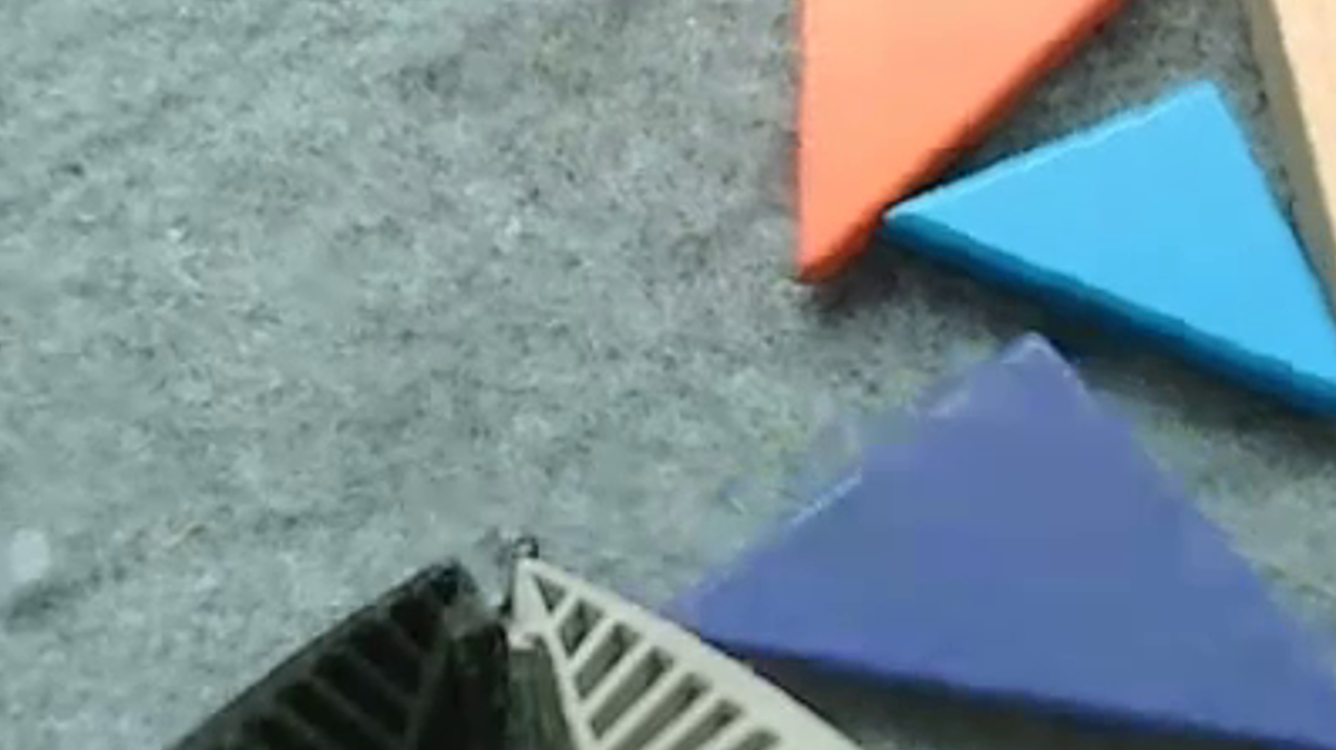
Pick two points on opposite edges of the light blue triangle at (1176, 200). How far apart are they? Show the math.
True size ≈ 2.5 cm
Opposite edges: (1122, 335), (1221, 92)
Size in the image = √((1221 - 1122)² + (335 - 92)²) = 262 px
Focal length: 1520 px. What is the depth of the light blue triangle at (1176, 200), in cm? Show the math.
Depth = focal length · true size / size in the image = 1520 · 2.5 / 262 = 14.5 cm
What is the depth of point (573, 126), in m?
0.162
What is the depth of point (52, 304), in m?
0.168
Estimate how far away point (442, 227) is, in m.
0.163
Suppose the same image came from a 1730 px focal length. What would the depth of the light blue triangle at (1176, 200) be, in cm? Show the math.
Depth = focal length · true size / size in the image = 1730 · 2.5 / 262 = 16.5 cm
